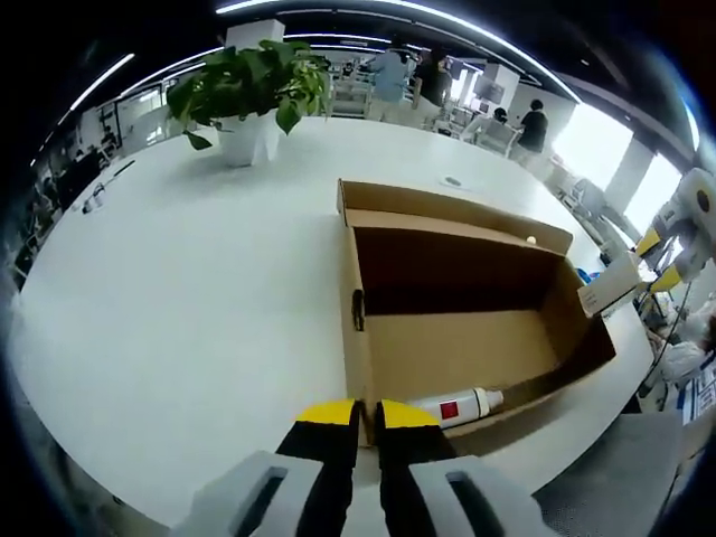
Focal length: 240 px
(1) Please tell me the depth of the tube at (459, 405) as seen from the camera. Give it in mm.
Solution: 164 millimeters
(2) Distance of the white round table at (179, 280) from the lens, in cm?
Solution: 22.2 centimeters
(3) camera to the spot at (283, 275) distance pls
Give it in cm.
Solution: 25.3 centimeters
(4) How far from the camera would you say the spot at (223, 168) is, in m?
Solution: 0.404 meters
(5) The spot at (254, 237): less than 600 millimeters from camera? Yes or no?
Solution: yes
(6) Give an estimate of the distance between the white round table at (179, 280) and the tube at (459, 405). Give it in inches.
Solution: 13.0 inches
